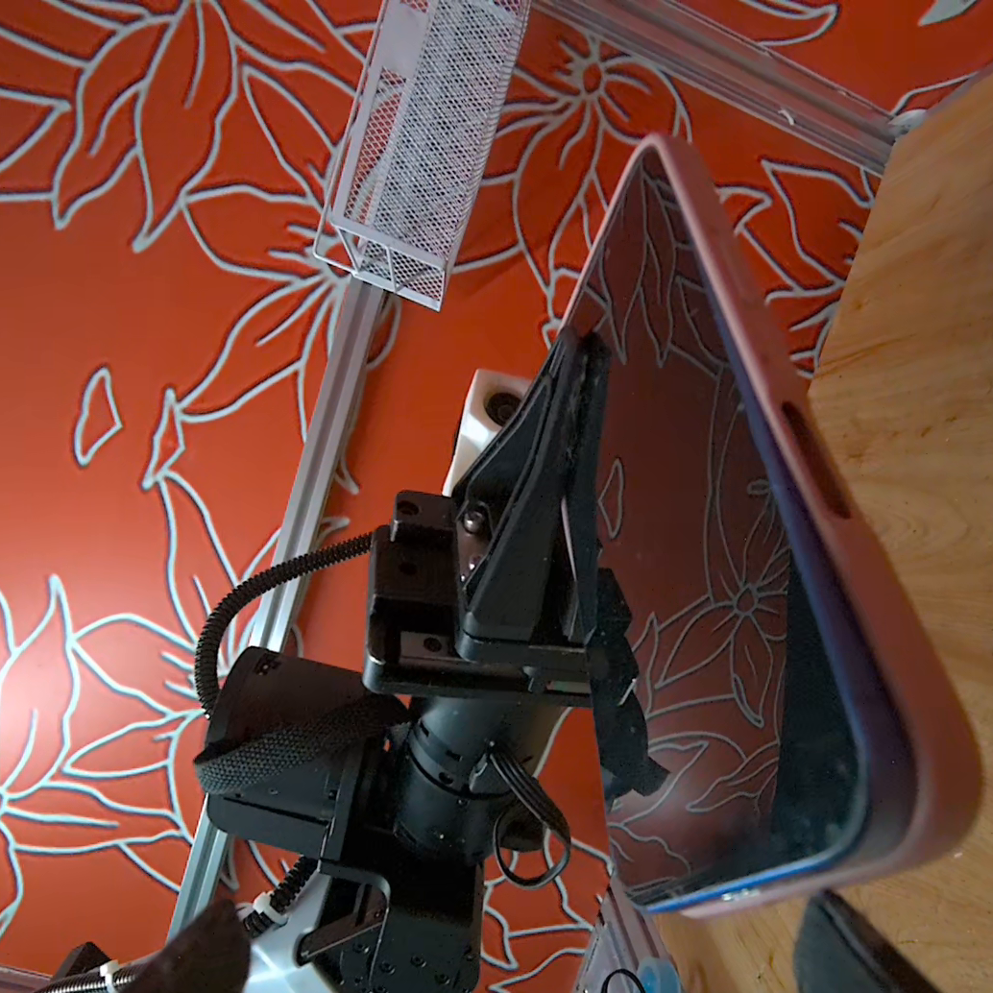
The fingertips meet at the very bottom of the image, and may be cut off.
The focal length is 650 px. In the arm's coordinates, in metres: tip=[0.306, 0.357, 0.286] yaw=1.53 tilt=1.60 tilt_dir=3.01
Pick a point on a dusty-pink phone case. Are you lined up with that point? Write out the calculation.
Dusty-pink phone case: pixel (913, 717)
Spot straight below the gripper: right of the picture
Offset right in the picture ≈ 0.050 m (as if seen from straight overhead; perspective puts the point's pixel left of the landing spot)
Offset up in the picture ≈ -0.003 m
Picture right, in the arm's axes = (cos(yaw), sin(yaw)) = (cos(1.53), sin(1.53)) = (0.041, 0.999)
Picture up, in the arm's axes = (-sin(yaw), cos(yaw)) = (-0.999, 0.041)
Move = offset right × picture right + offset up × picture up = 0.050 × (0.041, 0.999) + (-0.003) × (-0.999, 0.041) = (0.005, 0.050) m
New position = tip + move = (0.306, 0.357) + (0.005, 0.050) = (0.311, 0.407) m
Length of the move = √(0.005² + 0.050²) = 0.050 m
Lined up (within 0.02 m)? 0.050 ≥ 0.02, so no
